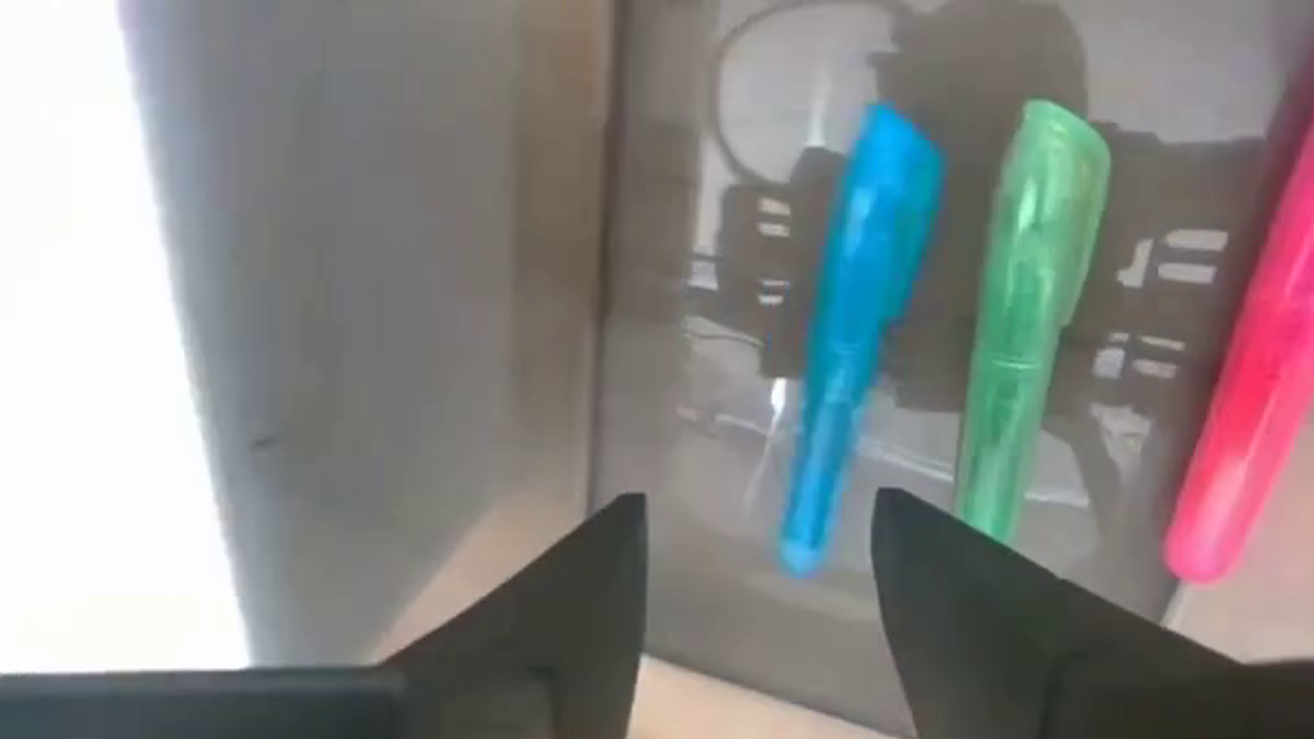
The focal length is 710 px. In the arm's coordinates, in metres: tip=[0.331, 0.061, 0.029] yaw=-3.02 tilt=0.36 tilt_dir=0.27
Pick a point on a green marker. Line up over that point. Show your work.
Green marker: at (1029, 310)
Spot straight below the gripper: (807, 436)
Error right in the image ≈ 0.035 m
Error up in the image ≈ 0.028 m
Image right, in the arm's axes = (cos(yaw), sin(yaw)) = (cos(-3.02), sin(-3.02)) = (-0.993, -0.121)
Image up, in the arm's axes = (-sin(yaw), cos(yaw)) = (0.121, -0.993)
Move = error right × image right + error up × image up = 0.035 × (-0.993, -0.121) + 0.028 × (0.121, -0.993) = (-0.031, -0.032) m
Target = tip + move = (0.331, 0.061) + (-0.031, -0.032) = (0.300, 0.029) m
Length of the move = √((-0.031)² + (-0.032)²) = 0.045 m
Lined up already (within 0.02 m)? 0.045 ≥ 0.02, so no
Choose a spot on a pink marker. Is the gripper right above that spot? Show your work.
Pink marker: at (1284, 330)
Spot straight below the gripper: (807, 436)
Error right in the image ≈ 0.069 m
Error up in the image ≈ 0.029 m
Image right, in the arm's axes = (cos(yaw), sin(yaw)) = (cos(-3.02), sin(-3.02)) = (-0.993, -0.121)
Image up, in the arm's axes = (-sin(yaw), cos(yaw)) = (0.121, -0.993)
Move = error right × image right + error up × image up = 0.069 × (-0.993, -0.121) + 0.029 × (0.121, -0.993) = (-0.065, -0.037) m
Target = tip + move = (0.331, 0.061) + (-0.065, -0.037) = (0.266, 0.024) m
Length of the move = √((-0.065)² + (-0.037)²) = 0.075 m
Lined up (within 0.02 m)? 0.075 ≥ 0.02, so no
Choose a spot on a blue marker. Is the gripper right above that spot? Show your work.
Blue marker: at (854, 330)
Spot straight below the gripper: (807, 436)
Error right in the image ≈ 0.008 m
Error up in the image ≈ 0.022 m
Image right, in the arm's axes = (cos(yaw), sin(yaw)) = (cos(-3.02), sin(-3.02)) = (-0.993, -0.121)
Image up, in the arm's axes = (-sin(yaw), cos(yaw)) = (0.121, -0.993)
Move = error right × image right + error up × image up = 0.008 × (-0.993, -0.121) + 0.022 × (0.121, -0.993) = (-0.005, -0.023) m
Target = tip + move = (0.331, 0.061) + (-0.005, -0.023) = (0.326, 0.038) m
Length of the move = √((-0.005)² + (-0.023)²) = 0.024 m
Lined up (within 0.02 m)? 0.024 ≥ 0.02, so no
